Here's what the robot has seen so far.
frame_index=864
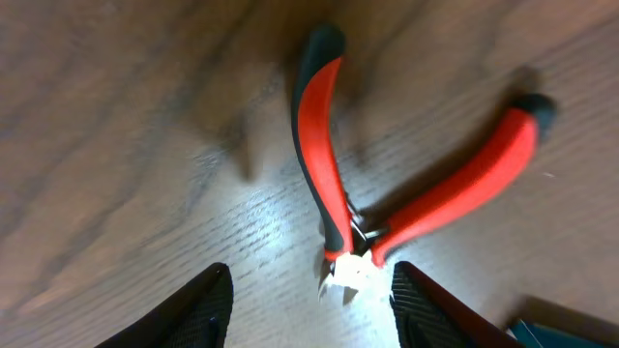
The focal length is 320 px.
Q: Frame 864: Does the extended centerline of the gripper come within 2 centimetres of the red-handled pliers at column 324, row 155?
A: No.
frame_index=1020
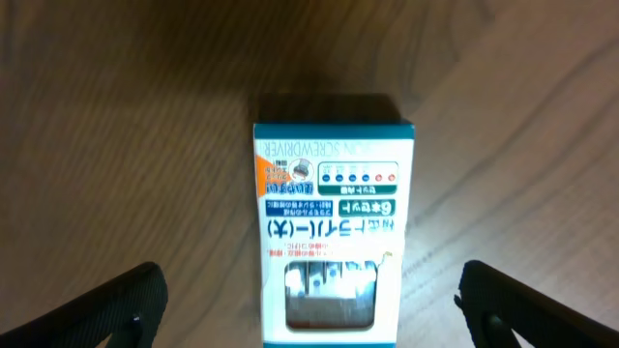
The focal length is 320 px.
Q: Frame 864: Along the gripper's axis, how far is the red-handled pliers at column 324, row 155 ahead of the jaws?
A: Close to 2.1 centimetres.
